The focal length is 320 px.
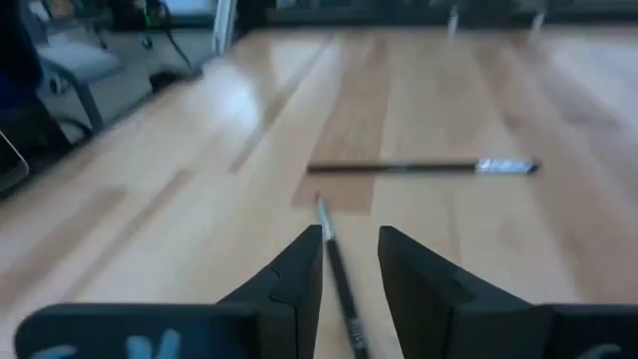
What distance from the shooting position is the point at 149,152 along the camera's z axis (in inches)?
9.66

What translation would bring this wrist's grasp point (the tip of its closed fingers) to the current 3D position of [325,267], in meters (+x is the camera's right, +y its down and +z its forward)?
(-0.008, 0.022, 0.040)

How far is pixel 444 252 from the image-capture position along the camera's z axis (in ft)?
0.50

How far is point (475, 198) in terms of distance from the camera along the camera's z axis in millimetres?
179

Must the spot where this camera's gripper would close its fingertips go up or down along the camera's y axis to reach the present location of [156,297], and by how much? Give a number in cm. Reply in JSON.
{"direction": "down", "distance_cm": 3.3}

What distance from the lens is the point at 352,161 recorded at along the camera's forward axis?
216 millimetres

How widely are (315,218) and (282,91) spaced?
0.603ft

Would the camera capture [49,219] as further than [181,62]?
No

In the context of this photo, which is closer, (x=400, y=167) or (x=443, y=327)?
(x=443, y=327)

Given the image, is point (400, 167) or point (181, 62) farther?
point (181, 62)

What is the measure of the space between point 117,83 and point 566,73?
18.69 inches

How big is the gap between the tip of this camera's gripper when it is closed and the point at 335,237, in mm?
55

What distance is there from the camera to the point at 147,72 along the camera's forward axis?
392 mm

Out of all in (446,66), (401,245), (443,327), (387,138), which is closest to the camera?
(443,327)

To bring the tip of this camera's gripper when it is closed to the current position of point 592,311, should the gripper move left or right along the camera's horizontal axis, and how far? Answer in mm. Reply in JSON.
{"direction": "right", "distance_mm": 19}

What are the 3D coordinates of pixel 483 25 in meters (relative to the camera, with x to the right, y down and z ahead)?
(0.226, -0.214, 0.442)

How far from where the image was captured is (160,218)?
18.4 cm

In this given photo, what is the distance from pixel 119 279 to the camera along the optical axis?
0.15 m

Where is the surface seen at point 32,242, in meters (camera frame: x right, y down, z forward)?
(-0.158, 0.034, 0.176)

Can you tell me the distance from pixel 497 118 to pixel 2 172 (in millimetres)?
352

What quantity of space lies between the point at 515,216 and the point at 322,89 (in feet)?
0.69

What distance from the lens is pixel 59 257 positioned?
166 millimetres

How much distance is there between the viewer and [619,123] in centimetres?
23.0

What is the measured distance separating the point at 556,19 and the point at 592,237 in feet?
1.37

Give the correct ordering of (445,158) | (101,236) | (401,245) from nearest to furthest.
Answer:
(401,245) → (101,236) → (445,158)

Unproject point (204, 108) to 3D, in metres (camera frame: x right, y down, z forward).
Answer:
(-0.107, -0.068, 0.302)

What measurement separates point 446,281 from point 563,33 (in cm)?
48.9
